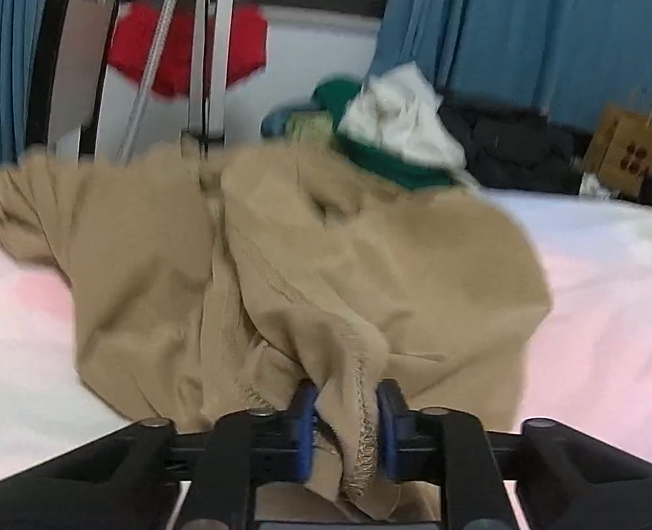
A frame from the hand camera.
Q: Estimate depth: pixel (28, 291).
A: 237 mm
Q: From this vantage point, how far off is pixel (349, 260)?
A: 226 mm
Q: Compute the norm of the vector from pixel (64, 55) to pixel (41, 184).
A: 588 mm
